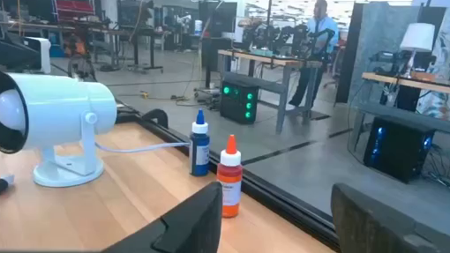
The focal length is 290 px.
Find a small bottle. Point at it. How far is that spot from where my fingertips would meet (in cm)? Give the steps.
Where the fingertips would meet: at (274, 200), depth ≈ 10.9 cm
Small bottle: at (228, 168), depth ≈ 39.9 cm
Ahead = object depth - fingertip depth = 39.9 - 10.9 = 29.0 cm
Right of the fingertips ≈ -3.5 cm
Down from the fingertips ≈ 0.6 cm
Distance = √(ahead² + right² + down²) = √(29.0² + (-3.5)² + 0.6²) = 29.2 cm
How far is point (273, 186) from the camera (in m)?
0.493
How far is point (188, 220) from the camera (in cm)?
7.3
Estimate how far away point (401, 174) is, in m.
2.663
